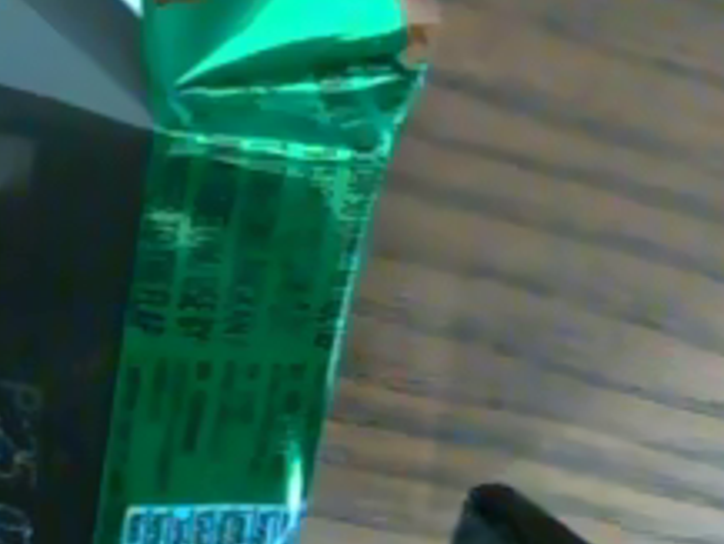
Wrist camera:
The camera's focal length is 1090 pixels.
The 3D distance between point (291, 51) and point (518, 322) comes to 4 centimetres.
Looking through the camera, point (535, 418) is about 11 centimetres away.
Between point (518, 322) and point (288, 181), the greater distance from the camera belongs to point (518, 322).
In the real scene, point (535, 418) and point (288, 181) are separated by 5 centimetres, point to point.
